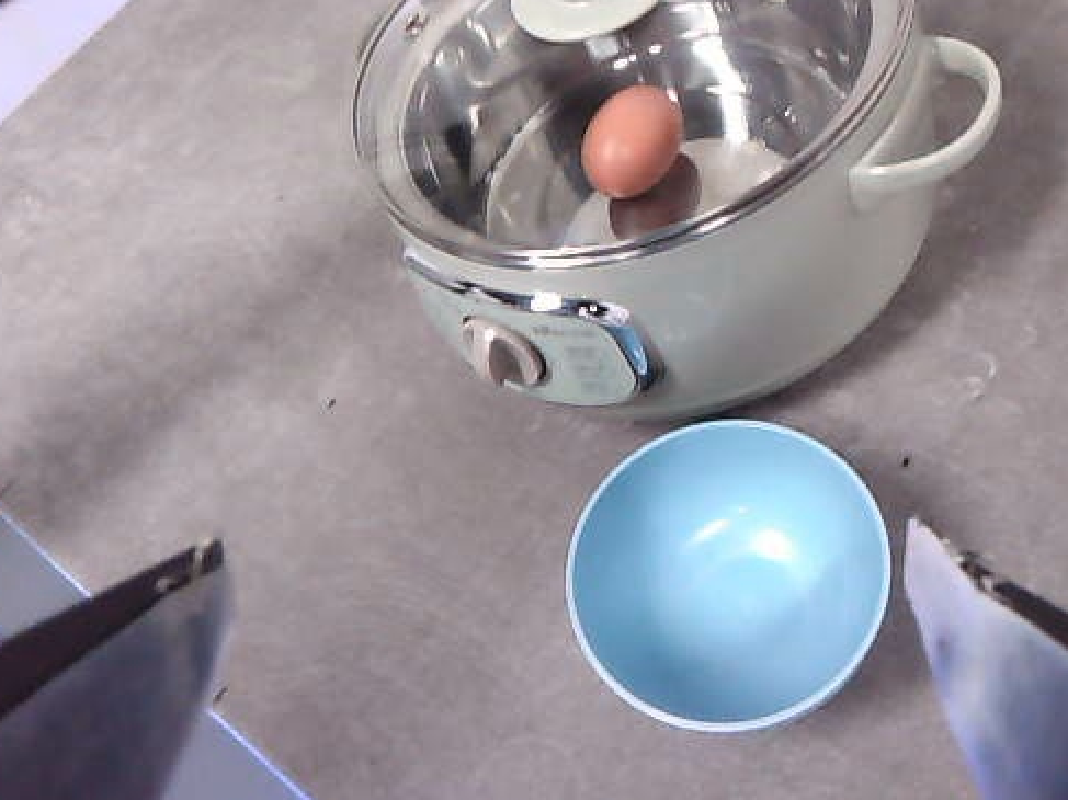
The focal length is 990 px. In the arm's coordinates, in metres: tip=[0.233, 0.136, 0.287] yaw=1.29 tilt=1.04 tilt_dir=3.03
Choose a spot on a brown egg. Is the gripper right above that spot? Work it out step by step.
Brown egg: pixel (634, 132)
Going straight down, the gripper lands: below the picture
Gap right in the picture ≈ -0.022 m
Gap up in the picture ≈ 0.301 m
Picture right, in the arm's axes = (cos(yaw), sin(yaw)) = (cos(1.29), sin(1.29)) = (0.277, 0.961)
Picture up, in the arm's axes = (-sin(yaw), cos(yaw)) = (-0.961, 0.277)
Move = gap right × picture right + gap up × picture up = -0.022 × (0.277, 0.961) + 0.301 × (-0.961, 0.277) = (-0.295, 0.062) m
Goal = tip + move = (0.233, 0.136) + (-0.295, 0.062) = (-0.062, 0.198) m
Distance to move = √((-0.295)² + 0.062²) = 0.301 m
Lined up (within 0.02 m)? 0.301 ≥ 0.02, so no
